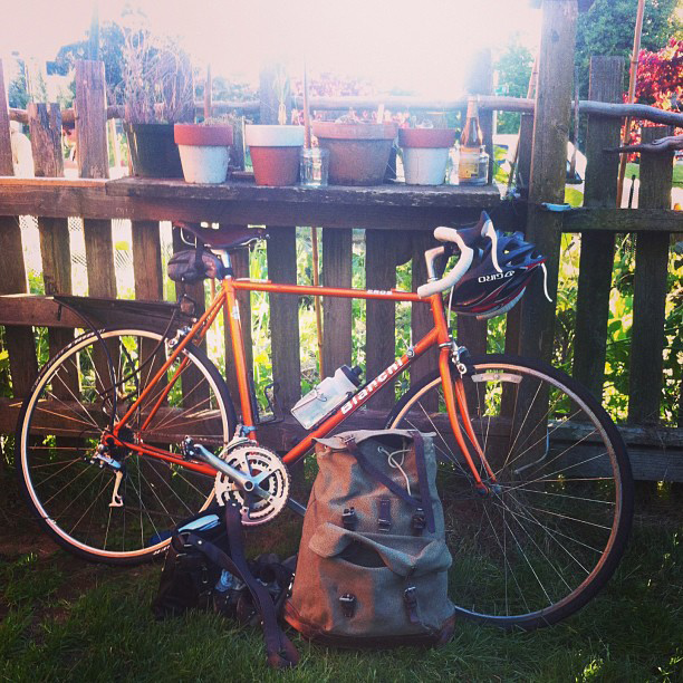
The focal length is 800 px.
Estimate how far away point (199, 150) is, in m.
3.090
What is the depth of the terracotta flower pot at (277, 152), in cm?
302.7
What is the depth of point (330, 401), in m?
3.037
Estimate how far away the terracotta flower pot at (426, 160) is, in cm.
304.5
